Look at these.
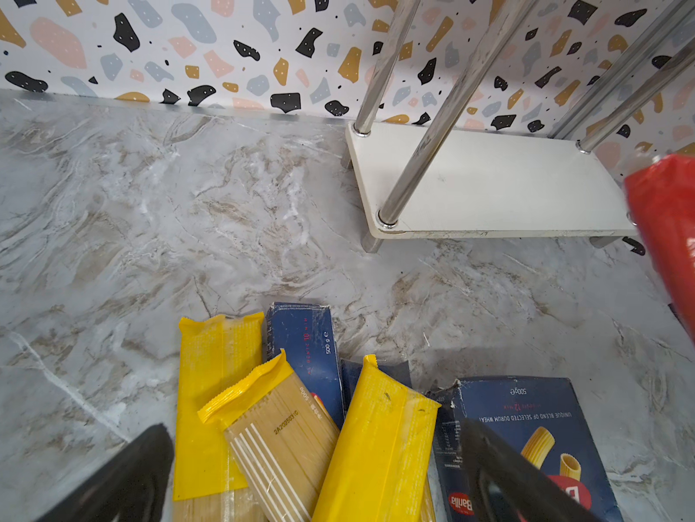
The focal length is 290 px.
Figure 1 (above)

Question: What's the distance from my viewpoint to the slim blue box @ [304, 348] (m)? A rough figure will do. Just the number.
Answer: 0.31

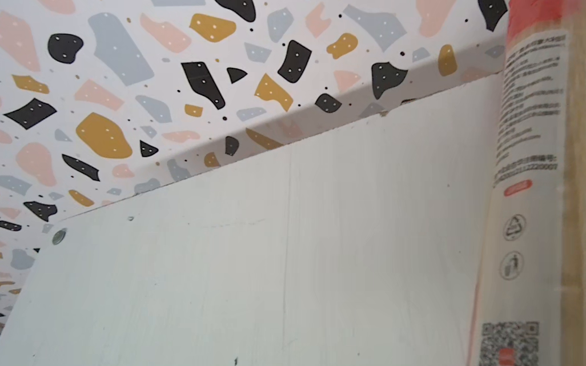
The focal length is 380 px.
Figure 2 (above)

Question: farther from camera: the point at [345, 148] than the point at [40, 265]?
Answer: No

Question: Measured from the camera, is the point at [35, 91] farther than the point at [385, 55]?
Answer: Yes

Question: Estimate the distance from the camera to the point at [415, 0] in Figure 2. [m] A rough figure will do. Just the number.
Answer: 0.34

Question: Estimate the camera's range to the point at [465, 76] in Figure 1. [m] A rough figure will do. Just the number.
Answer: 0.25

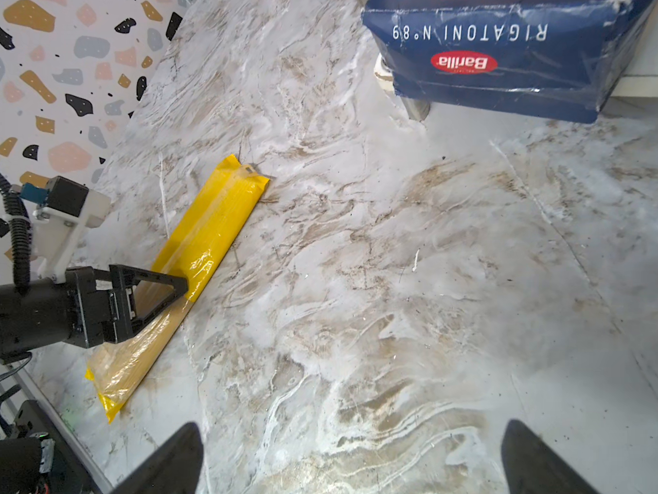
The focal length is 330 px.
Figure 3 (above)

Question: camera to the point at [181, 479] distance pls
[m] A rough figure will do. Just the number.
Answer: 0.09

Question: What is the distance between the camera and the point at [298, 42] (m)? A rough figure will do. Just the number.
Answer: 0.47

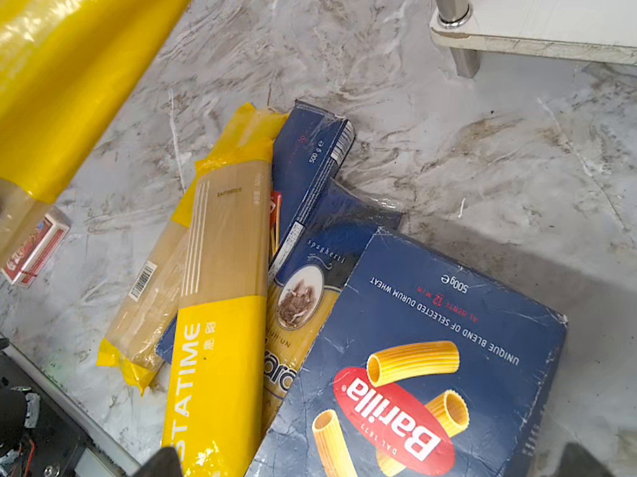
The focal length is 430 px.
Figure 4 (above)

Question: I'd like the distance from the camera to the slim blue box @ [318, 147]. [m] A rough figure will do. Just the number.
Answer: 0.42

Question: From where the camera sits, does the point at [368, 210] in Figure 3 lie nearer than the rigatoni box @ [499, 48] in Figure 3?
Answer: No

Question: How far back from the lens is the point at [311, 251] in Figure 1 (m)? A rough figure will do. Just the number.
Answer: 0.41

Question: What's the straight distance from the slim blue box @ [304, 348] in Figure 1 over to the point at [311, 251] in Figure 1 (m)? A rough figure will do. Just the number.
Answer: 0.14

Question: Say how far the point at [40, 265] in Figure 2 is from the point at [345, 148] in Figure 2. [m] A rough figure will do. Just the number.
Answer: 0.27

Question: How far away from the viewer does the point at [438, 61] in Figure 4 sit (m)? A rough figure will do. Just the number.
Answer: 0.43

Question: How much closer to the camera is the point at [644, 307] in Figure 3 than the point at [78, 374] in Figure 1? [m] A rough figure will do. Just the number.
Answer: 0.07

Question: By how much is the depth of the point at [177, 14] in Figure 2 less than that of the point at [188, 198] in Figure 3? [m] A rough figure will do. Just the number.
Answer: 0.10

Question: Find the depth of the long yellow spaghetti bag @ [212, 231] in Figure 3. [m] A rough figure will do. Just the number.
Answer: 0.38

